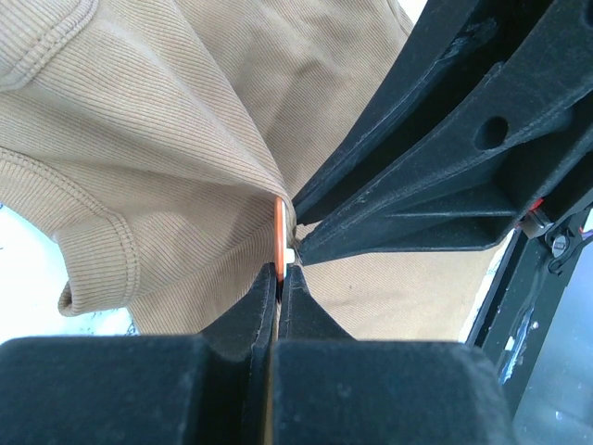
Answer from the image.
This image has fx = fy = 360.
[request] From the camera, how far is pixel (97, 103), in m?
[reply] 0.117 m
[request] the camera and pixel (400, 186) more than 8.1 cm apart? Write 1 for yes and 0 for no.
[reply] 1
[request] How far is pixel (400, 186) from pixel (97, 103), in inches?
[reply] 4.0 in
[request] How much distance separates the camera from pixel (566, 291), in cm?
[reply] 46.7 cm
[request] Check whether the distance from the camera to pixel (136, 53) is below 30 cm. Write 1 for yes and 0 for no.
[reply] 1
